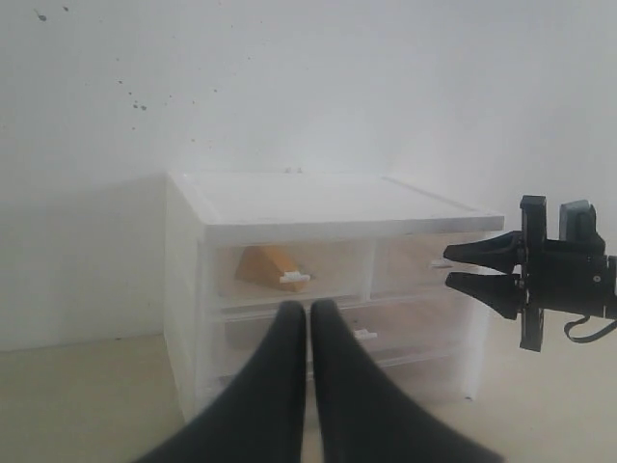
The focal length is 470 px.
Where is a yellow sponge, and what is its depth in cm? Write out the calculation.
Location: (265, 265)
Endpoints: (270, 288), (280, 248)
Size in the image = √((280 − 270)² + (288 − 248)²) = 41 px
Physical size ≈ 3.9 cm
Distance = focal length × physical size / size in the image = 470 × 3.9 / 41 = 44.7 cm
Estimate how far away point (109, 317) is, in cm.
59.9
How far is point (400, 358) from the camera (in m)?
0.521
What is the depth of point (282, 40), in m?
0.594
